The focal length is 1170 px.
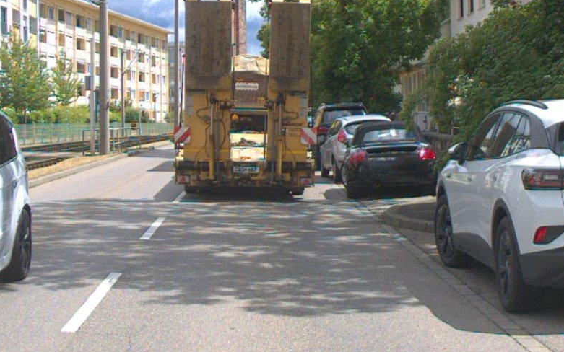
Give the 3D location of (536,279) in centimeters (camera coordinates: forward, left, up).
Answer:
(888, -192, -74)

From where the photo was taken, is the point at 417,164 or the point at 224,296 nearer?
the point at 224,296

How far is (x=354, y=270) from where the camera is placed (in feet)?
38.4

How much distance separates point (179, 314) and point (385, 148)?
12910 millimetres

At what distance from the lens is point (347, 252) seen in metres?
13.2

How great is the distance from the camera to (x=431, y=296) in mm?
10091

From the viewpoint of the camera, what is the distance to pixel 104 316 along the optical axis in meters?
8.91

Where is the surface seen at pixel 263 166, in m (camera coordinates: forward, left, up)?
(20.58, 0.32, 0.15)

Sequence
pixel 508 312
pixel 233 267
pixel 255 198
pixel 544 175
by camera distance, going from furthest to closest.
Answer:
pixel 255 198 → pixel 233 267 → pixel 508 312 → pixel 544 175

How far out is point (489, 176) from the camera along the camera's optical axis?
10.1 meters

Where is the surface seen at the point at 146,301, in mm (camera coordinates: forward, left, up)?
(9628, 1116, -982)

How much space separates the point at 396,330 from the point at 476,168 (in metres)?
2.63

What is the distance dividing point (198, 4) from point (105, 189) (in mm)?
5118

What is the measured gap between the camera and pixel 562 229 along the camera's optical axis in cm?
856

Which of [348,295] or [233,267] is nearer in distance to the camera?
[348,295]

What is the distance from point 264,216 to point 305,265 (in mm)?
5683

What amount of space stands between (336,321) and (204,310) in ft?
3.62

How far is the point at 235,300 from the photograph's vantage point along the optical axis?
384 inches

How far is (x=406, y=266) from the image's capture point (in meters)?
12.0

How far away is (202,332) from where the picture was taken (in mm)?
8348

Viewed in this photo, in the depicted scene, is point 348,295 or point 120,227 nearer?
point 348,295

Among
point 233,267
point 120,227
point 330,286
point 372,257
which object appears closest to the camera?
point 330,286

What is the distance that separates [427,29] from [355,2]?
10.5 ft
